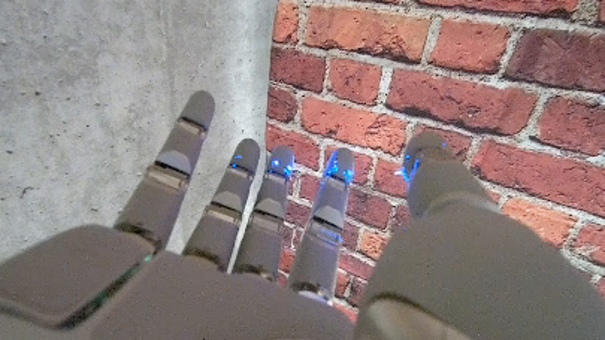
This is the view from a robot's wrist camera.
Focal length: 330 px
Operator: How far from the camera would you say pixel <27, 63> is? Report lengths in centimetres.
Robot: Looks like 35.2 centimetres.
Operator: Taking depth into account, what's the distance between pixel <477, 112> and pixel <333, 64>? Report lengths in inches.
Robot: Looks like 8.8 inches.
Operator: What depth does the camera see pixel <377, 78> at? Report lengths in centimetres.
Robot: I'd say 53.5 centimetres.
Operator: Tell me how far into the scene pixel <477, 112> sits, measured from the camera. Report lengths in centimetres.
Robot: That's 48.8 centimetres.
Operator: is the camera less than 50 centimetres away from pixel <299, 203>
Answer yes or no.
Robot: No.
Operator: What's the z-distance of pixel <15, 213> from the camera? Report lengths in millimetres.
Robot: Roughly 374 millimetres from the viewpoint.
